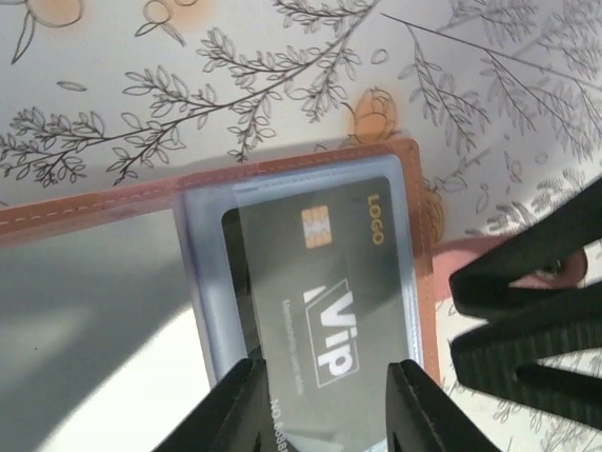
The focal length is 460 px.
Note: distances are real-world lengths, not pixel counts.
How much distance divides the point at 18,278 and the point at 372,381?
0.103 meters

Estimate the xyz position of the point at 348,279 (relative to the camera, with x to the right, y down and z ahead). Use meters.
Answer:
(0.015, 0.016, 0.140)

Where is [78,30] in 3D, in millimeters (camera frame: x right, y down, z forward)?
(-52, -46, 107)

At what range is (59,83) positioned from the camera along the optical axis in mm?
107

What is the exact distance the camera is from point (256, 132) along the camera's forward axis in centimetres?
13.0

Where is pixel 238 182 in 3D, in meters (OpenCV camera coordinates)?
(-0.017, -0.012, 0.129)

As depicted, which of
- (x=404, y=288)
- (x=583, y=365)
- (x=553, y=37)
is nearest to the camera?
(x=404, y=288)

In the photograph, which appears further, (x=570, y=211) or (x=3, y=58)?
(x=570, y=211)

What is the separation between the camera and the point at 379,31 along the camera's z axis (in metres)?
0.144

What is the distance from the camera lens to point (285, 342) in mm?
131

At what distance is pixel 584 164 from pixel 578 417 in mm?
135

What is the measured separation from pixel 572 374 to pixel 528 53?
0.417 feet

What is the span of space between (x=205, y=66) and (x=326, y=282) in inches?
2.73

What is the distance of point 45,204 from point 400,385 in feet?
0.292

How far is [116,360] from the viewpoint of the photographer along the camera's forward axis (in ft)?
0.394

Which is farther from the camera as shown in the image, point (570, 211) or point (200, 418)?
point (570, 211)

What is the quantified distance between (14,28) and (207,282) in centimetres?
7.4

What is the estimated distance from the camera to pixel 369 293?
143 millimetres

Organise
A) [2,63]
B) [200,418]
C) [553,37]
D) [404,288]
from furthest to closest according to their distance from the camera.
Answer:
[553,37] → [404,288] → [2,63] → [200,418]

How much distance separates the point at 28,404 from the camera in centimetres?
11.2

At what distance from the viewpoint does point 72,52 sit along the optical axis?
0.107 meters

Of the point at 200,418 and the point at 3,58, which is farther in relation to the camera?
the point at 3,58

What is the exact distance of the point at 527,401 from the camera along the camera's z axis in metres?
0.115
